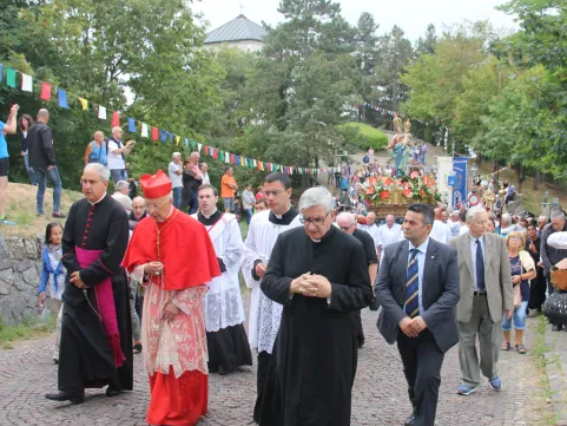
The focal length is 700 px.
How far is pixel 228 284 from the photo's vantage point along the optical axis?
7.80 meters

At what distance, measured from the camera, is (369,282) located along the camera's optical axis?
15.9 ft

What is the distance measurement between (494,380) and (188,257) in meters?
3.83

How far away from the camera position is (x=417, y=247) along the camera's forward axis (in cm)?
610

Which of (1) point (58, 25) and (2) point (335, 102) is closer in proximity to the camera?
(1) point (58, 25)

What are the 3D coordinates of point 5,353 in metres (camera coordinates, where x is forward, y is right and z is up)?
(9.73, -3.74, -1.89)

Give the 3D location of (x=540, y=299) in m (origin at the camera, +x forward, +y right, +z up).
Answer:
(13.74, 5.11, -1.71)

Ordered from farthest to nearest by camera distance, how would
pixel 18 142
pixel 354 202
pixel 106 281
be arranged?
pixel 354 202
pixel 18 142
pixel 106 281

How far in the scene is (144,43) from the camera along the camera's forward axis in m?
31.3

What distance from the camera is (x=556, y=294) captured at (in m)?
5.88

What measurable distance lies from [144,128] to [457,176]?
1932 cm

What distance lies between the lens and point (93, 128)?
29717 millimetres

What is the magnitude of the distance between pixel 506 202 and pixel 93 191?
2972cm

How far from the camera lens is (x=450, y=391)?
7.74 m

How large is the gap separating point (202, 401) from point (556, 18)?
42.3ft

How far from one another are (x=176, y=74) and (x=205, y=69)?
2260mm

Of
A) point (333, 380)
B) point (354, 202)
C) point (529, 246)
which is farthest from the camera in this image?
point (354, 202)

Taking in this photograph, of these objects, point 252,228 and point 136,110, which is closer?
point 252,228

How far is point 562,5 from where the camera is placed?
17791 millimetres

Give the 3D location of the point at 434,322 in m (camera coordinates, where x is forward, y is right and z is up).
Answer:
(5.72, 1.24, -0.90)

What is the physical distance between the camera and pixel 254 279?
698 cm

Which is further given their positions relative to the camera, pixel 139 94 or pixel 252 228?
pixel 139 94

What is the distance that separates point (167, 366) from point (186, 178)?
12.0 metres
